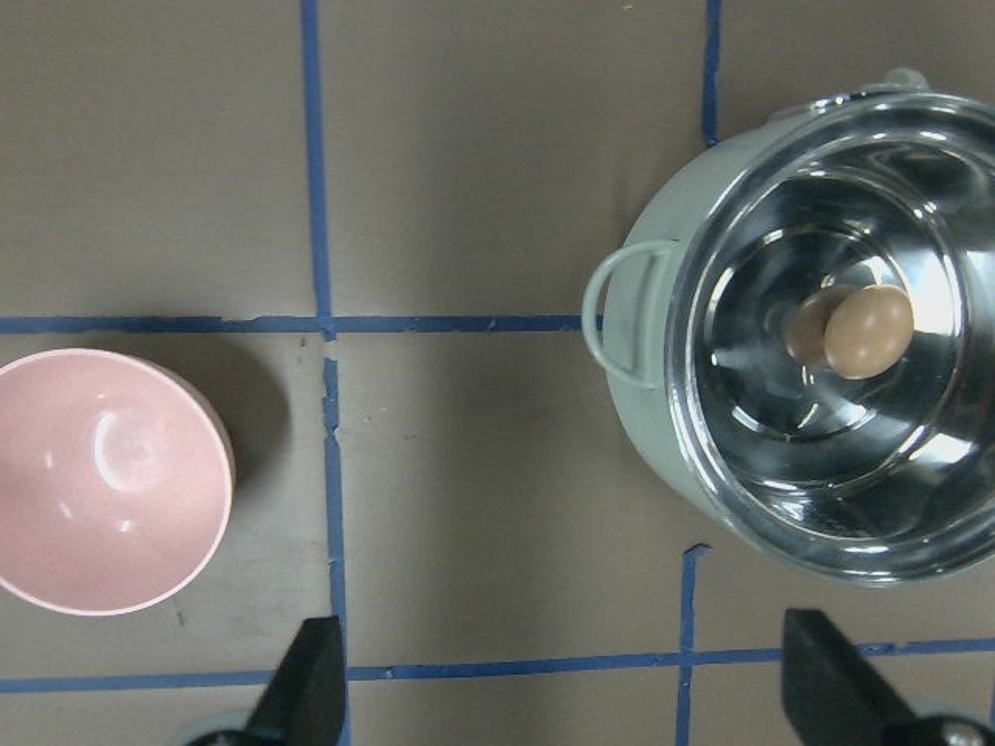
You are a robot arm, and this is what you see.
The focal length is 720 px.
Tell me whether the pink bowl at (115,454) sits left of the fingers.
Yes.
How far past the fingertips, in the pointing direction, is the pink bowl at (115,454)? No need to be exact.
0.28 metres from the fingertips.
